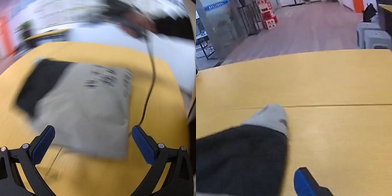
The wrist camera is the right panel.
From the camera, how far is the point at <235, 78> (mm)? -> Around 783 millimeters.
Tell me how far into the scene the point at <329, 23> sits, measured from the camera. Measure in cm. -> 411.9 centimeters or so.
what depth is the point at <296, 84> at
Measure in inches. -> That's 25.5 inches.
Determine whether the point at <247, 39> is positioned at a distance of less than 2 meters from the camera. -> No
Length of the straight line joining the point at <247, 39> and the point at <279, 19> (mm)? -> Approximately 1646 millimeters.
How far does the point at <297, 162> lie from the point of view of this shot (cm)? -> I'd estimate 37.4 centimeters.
